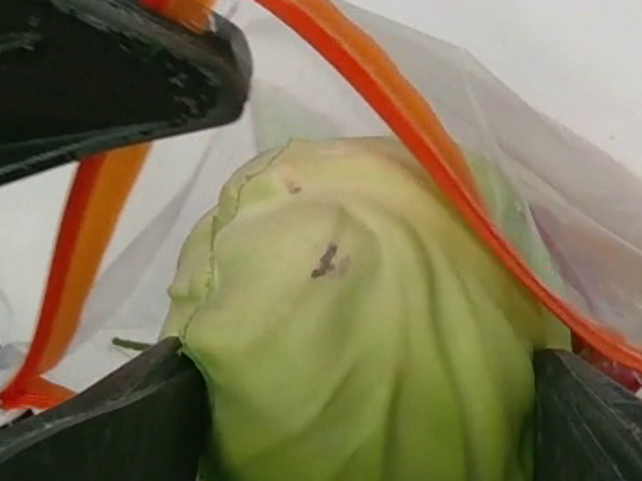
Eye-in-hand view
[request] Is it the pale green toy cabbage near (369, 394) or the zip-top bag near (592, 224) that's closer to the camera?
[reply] the pale green toy cabbage
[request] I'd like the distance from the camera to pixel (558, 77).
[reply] about 41.5 centimetres
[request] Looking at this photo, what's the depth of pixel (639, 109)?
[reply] about 38.9 centimetres
